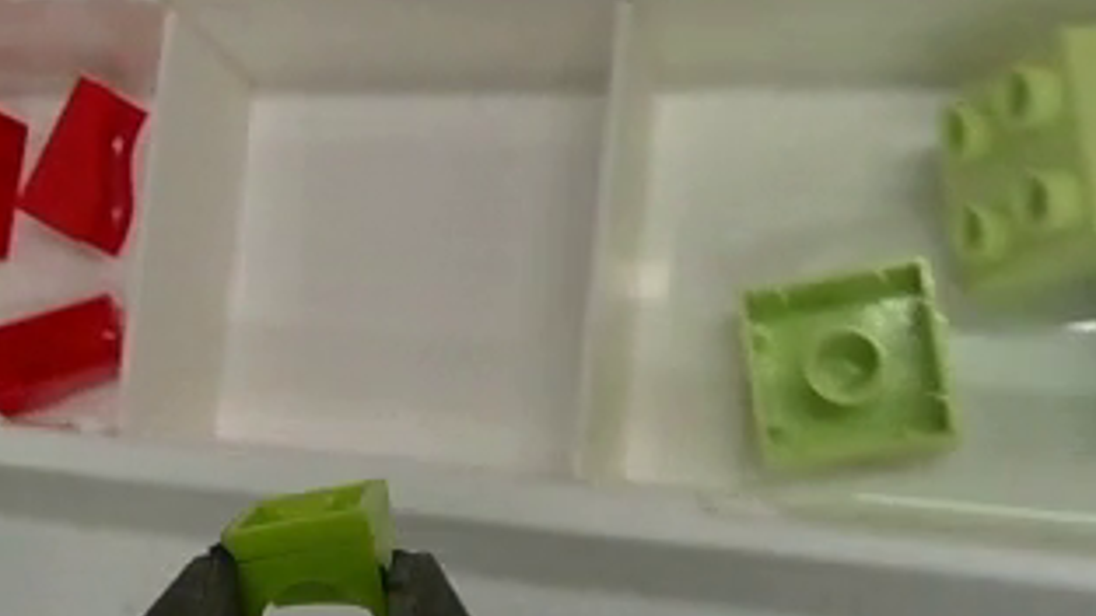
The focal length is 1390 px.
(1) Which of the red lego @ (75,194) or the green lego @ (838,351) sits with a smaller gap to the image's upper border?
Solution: the red lego
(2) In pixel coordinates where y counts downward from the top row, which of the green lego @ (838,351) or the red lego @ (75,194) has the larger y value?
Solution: the green lego
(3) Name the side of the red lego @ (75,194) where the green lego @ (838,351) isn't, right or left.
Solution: left
